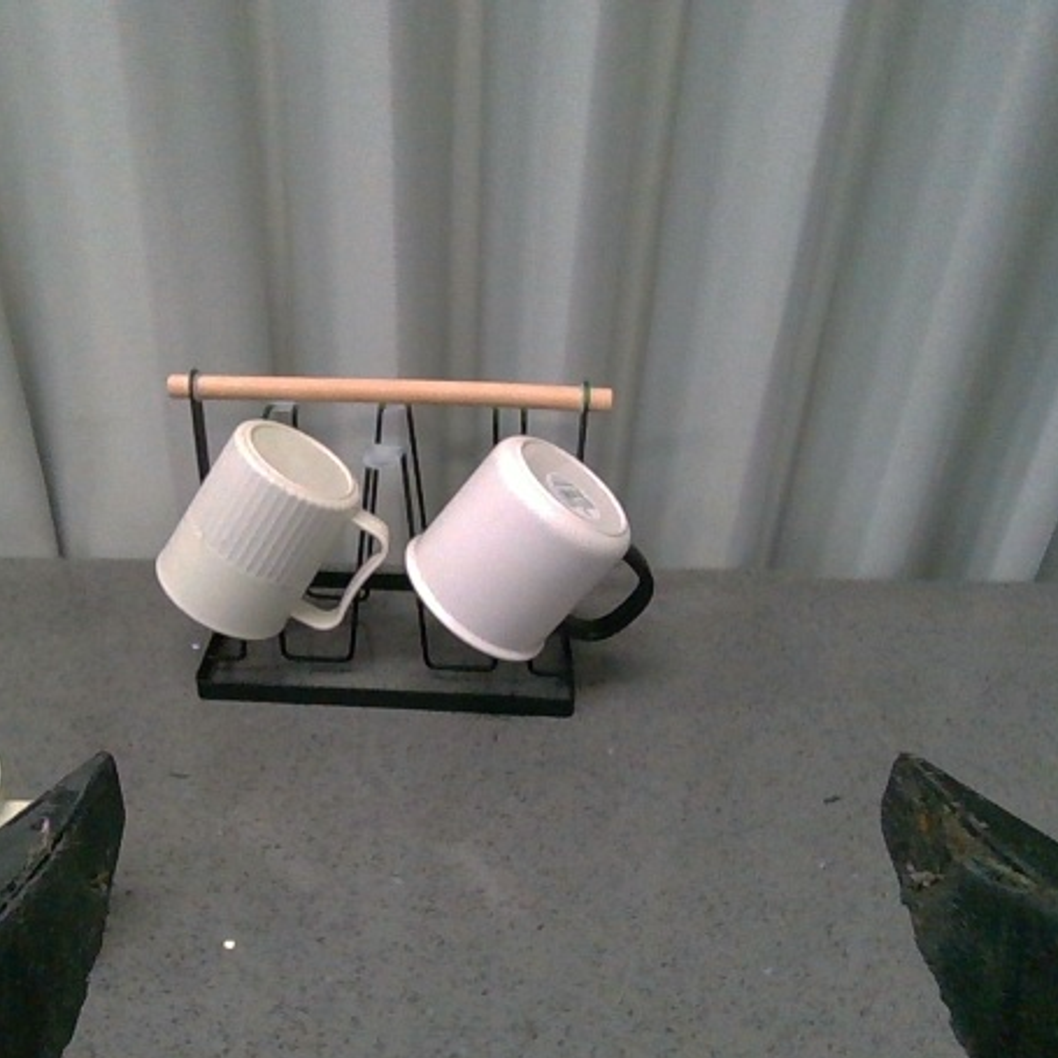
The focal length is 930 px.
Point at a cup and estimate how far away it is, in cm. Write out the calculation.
Location: (275, 505)
Opposite edges: (222, 634), (334, 454)
Span in the image = √((334 - 222)² + (634 - 454)²) = 212 px
Real span ≈ 11.6 cm
Distance from the camera = focal length · real span / span in the image = 930 · 11.6 / 212 = 50.9 cm
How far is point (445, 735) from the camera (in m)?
0.527
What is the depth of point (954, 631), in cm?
62.3
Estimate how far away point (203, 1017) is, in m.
0.376
